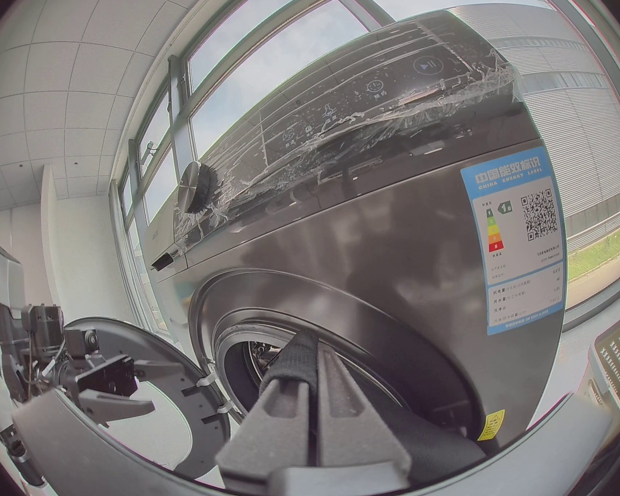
**the spot at 179,255 vs the spot at 303,121, which is further away**
spot at 179,255

**If I'm looking through this camera, how far away is the spot at 444,363? Answer in cm. Just the number.**
11.1

**how about the cloth @ 294,363, is it farther than 10 centimeters from the camera**
nope

